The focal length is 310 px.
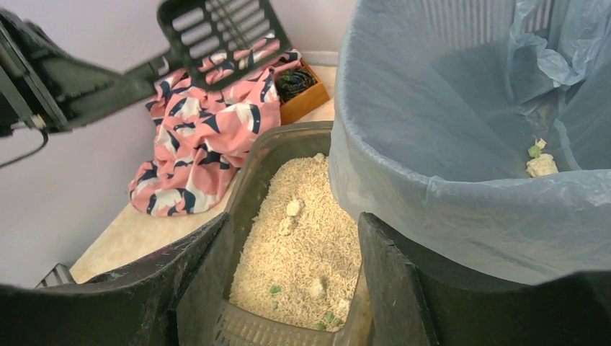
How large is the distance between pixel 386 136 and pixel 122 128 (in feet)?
2.48

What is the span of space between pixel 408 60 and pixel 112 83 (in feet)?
0.87

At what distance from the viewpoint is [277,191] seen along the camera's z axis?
52.9 centimetres

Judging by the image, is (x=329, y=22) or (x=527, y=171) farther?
(x=329, y=22)

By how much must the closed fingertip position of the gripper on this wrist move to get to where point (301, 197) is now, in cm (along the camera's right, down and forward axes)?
(-0.3, 1.5, 35.4)

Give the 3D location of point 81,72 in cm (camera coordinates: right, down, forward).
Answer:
(-20.2, -9.2, 27.8)

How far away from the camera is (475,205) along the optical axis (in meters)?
0.10

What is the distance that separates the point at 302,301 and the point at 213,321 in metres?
0.31

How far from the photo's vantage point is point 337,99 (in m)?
0.17

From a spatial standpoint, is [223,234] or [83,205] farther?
[83,205]

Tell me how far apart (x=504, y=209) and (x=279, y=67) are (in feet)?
2.03

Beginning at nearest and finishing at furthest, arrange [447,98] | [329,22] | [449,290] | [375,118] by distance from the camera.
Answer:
1. [449,290]
2. [375,118]
3. [447,98]
4. [329,22]

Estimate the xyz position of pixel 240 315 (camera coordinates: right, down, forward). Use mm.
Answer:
(-79, 169, 374)

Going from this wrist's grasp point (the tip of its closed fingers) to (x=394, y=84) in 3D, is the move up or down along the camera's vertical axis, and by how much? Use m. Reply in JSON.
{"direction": "up", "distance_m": 0.079}

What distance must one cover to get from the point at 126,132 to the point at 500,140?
2.531 ft

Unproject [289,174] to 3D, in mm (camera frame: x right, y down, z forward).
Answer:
(-28, -1, 536)

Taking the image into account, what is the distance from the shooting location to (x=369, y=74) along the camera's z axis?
0.615 ft

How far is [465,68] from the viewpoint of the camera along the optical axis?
28.5cm

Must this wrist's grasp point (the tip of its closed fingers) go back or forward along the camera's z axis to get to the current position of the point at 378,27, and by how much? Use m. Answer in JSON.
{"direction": "forward", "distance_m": 0.071}

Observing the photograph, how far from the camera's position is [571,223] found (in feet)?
0.30

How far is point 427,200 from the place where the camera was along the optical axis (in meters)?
0.12

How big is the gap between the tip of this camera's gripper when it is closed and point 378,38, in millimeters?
140

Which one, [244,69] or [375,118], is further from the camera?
[244,69]

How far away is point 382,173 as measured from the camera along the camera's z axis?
0.13 meters

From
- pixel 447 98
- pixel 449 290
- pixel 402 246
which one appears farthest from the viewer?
pixel 447 98

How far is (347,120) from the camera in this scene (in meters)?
0.15

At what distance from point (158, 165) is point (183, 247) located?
0.70m
